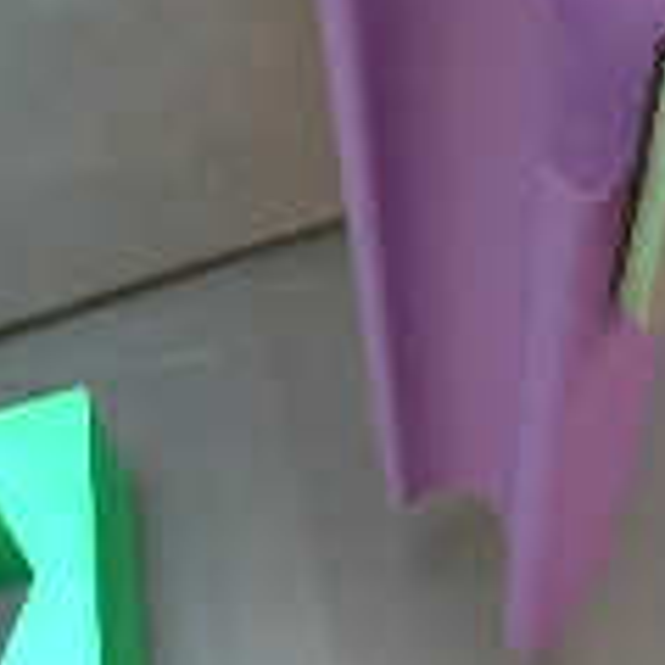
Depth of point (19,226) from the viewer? around 13.5 in
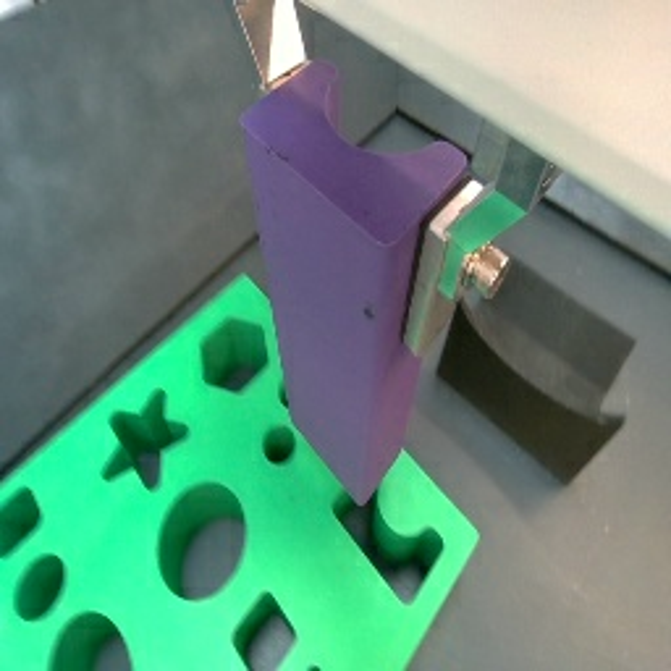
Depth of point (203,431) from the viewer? around 10.9 in
